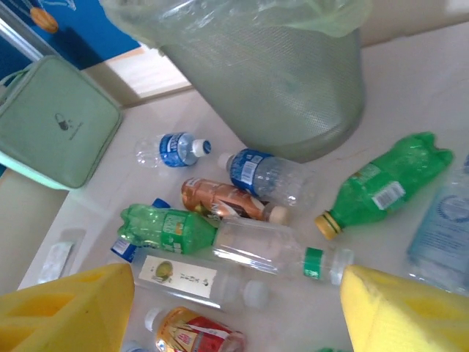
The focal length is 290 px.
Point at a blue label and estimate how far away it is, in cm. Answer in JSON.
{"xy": [245, 164], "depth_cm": 40.7}
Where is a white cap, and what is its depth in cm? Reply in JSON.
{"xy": [256, 292], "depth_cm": 32.8}
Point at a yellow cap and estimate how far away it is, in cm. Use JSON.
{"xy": [325, 221], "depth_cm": 33.1}
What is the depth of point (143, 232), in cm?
40.5
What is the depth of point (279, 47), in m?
0.267
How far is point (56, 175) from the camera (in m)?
0.635
